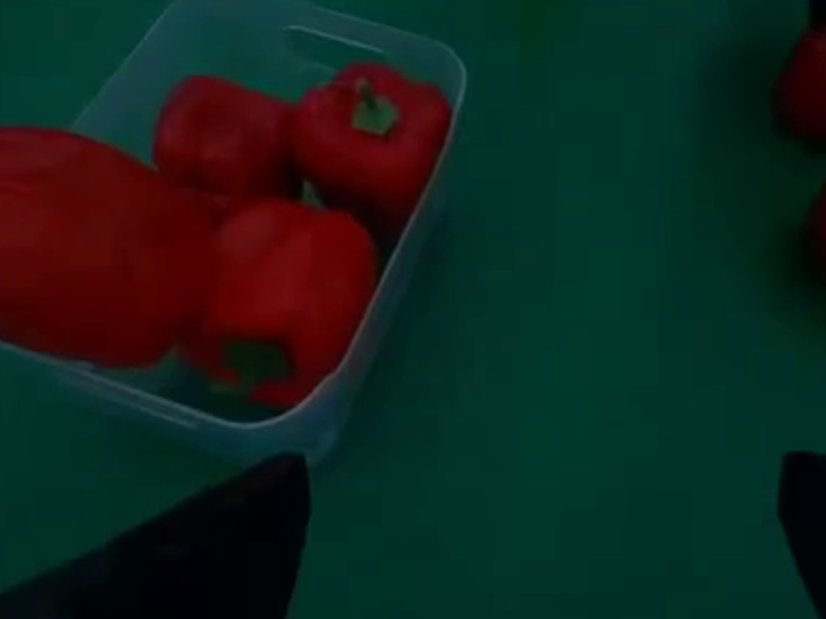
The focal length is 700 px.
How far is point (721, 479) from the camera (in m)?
0.325
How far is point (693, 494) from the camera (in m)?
0.321
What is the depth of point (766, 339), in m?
0.360
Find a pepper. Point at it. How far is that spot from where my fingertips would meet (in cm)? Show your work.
Where the fingertips would meet: pixel (555, 489), depth ≈ 11.0 cm
Pepper: pixel (57, 244), depth ≈ 21.5 cm
Ahead = object depth - fingertip depth = 21.5 - 11.0 = 10.5 cm
Right of the fingertips ≈ -14.4 cm
Down from the fingertips ≈ -5.7 cm
Straight-line distance = √(ahead² + right² + down²) = √(10.5² + (-14.4)² + (-5.7)²) = 18.7 cm
